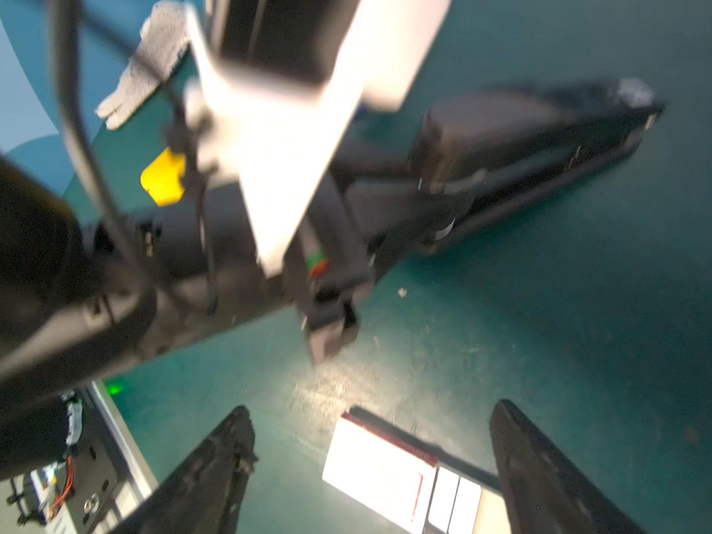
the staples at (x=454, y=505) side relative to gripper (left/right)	right
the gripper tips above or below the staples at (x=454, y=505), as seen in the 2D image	above
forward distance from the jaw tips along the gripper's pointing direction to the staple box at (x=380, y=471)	5.0 cm
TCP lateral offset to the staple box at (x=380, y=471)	right by 1.0 cm
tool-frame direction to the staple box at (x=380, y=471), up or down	down
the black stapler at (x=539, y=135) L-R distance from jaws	right by 7.0 cm
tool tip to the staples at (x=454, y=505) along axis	3.5 cm
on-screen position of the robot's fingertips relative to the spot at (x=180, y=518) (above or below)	above
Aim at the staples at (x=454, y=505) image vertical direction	down
